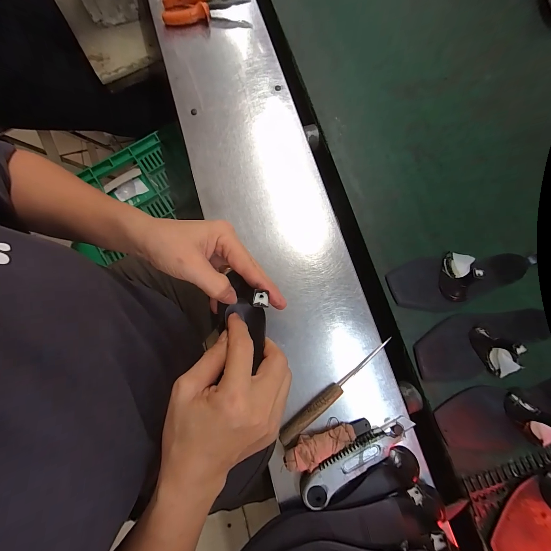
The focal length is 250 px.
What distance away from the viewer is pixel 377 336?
0.360m

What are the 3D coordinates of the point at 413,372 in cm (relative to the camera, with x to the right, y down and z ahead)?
(20.3, 14.3, 37.2)

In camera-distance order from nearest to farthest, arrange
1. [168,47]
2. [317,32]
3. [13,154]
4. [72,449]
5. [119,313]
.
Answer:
[72,449] → [119,313] → [13,154] → [168,47] → [317,32]

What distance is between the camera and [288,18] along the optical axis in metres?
0.644

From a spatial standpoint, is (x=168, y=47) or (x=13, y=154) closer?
(x=13, y=154)

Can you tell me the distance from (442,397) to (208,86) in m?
0.621

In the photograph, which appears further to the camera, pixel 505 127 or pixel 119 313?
pixel 505 127

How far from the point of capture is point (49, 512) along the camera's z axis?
0.497ft

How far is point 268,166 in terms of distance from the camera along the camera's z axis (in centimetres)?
40.5

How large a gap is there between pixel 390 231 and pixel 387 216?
0.086 ft

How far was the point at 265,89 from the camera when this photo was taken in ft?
1.442

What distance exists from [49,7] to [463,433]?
1.250m

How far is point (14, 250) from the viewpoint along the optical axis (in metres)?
0.176

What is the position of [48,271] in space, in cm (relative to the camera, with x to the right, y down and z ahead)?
(-16.9, -0.3, 18.8)

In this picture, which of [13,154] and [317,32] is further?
[317,32]

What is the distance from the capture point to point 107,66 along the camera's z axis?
59.3 centimetres

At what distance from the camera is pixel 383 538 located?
29.3cm

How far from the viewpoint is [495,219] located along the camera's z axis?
426 millimetres

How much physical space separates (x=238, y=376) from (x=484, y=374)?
0.387 m

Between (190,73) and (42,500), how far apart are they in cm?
57.3

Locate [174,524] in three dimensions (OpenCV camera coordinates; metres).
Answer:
(-0.074, 0.182, 0.184)

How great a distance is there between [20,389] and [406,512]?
15.87 inches

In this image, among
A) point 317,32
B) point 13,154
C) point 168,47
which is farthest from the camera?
point 317,32
